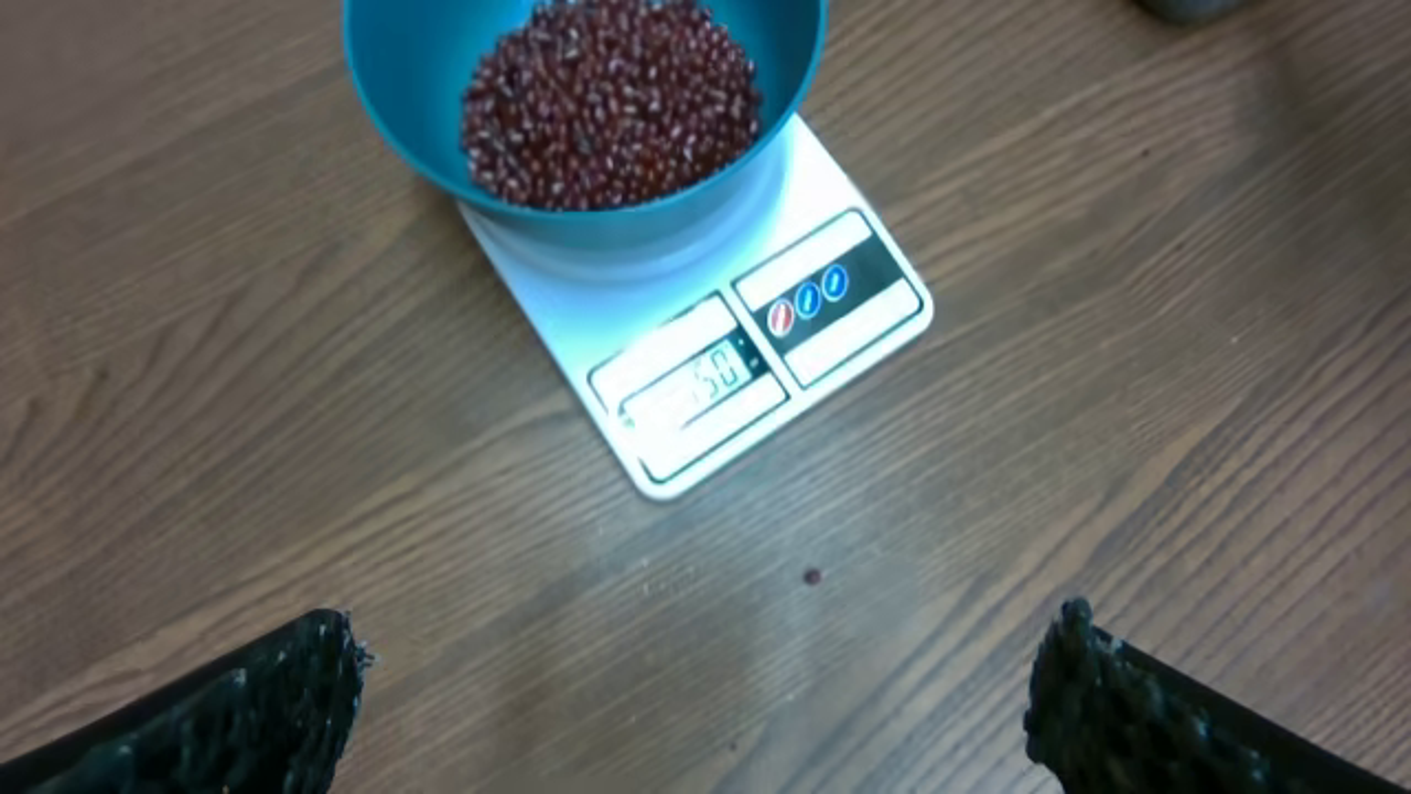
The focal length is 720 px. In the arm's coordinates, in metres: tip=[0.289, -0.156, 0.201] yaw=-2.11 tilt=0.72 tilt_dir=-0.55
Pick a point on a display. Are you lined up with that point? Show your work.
Display: at (713, 376)
Where the gripper would land, going straight down: (698, 612)
Offset right in the image ≈ 0.005 m
Offset up in the image ≈ 0.096 m
Image right, in the arm's axes = (cos(yaw), sin(yaw)) = (cos(-2.11), sin(-2.11)) = (-0.513, -0.858)
Image up, in the arm's axes = (-sin(yaw), cos(yaw)) = (0.858, -0.513)
Move = offset right × image right + offset up × image up = 0.005 × (-0.513, -0.858) + 0.096 × (0.858, -0.513) = (0.080, -0.054) m
Target = tip + move = (0.289, -0.156) + (0.080, -0.054) = (0.369, -0.210) m
Length of the move = √(0.080² + (-0.054)²) = 0.097 m
Lined up (within 0.02 m)? 0.097 ≥ 0.02, so no
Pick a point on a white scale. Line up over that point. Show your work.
White scale: at (708, 329)
Where the gripper would land, going straight down: (698, 612)
Offset right in the image ≈ 0.003 m
Offset up in the image ≈ 0.116 m
Image right, in the arm's axes = (cos(yaw), sin(yaw)) = (cos(-2.11), sin(-2.11)) = (-0.513, -0.858)
Image up, in the arm's axes = (-sin(yaw), cos(yaw)) = (0.858, -0.513)
Move = offset right × image right + offset up × image up = 0.003 × (-0.513, -0.858) + 0.116 × (0.858, -0.513) = (0.098, -0.062) m
Target = tip + move = (0.289, -0.156) + (0.098, -0.062) = (0.387, -0.218) m
Length of the move = √(0.098² + (-0.062)²) = 0.116 m
Lined up already (within 0.02 m)? 0.116 ≥ 0.02, so no
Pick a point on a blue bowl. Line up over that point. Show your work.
Blue bowl: at (419, 43)
Where the gripper would land, going straight down: (698, 612)
Offset right in the image ≈ -0.111 m
Offset up in the image ≈ 0.212 m
Image right, in the arm's axes = (cos(yaw), sin(yaw)) = (cos(-2.11), sin(-2.11)) = (-0.513, -0.858)
Image up, in the arm's axes = (-sin(yaw), cos(yaw)) = (0.858, -0.513)
Move = offset right × image right + offset up × image up = -0.111 × (-0.513, -0.858) + 0.212 × (0.858, -0.513) = (0.239, -0.014) m
Target = tip + move = (0.289, -0.156) + (0.239, -0.014) = (0.528, -0.170) m
Length of the move = √(0.239² + (-0.014)²) = 0.239 m
Lined up already (within 0.02 m)? 0.239 ≥ 0.02, so no
